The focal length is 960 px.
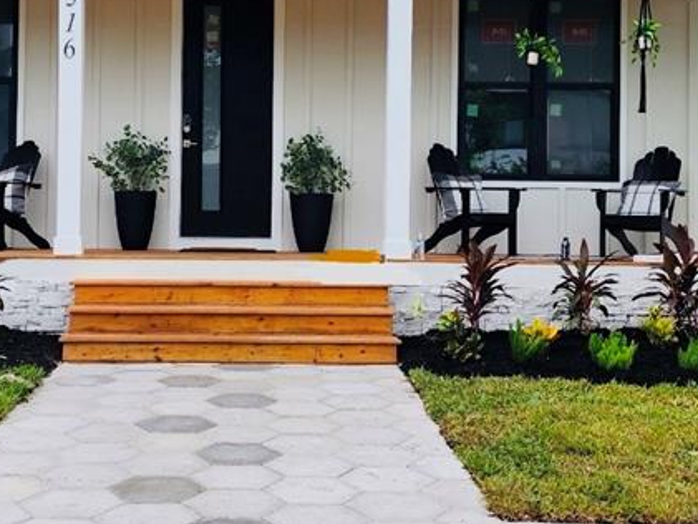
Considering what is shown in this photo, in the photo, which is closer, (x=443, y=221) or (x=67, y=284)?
(x=67, y=284)

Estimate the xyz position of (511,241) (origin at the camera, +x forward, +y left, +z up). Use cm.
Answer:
(786, -127, 18)

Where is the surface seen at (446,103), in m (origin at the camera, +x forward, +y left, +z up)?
(8.13, -0.80, 1.34)

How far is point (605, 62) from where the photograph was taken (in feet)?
27.0

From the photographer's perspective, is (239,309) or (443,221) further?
(443,221)

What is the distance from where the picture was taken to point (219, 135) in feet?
26.3

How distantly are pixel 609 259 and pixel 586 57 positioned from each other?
190cm

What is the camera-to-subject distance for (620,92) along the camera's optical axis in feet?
26.9

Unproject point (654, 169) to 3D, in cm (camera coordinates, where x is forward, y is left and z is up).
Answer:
(781, -237, 74)

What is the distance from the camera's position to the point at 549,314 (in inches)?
268

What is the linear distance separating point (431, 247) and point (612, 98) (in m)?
2.07

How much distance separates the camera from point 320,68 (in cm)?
802

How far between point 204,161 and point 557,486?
5.16 meters

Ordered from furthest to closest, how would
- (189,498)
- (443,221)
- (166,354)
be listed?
(443,221)
(166,354)
(189,498)

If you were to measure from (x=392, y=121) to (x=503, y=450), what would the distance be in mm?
3254

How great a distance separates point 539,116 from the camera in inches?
321

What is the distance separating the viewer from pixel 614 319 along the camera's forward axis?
22.5 ft

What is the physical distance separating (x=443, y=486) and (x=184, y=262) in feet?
11.8

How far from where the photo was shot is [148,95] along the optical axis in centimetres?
785

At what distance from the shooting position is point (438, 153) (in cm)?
771

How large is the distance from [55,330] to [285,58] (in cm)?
308

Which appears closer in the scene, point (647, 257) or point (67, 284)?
point (67, 284)

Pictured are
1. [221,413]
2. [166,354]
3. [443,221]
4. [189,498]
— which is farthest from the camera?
[443,221]
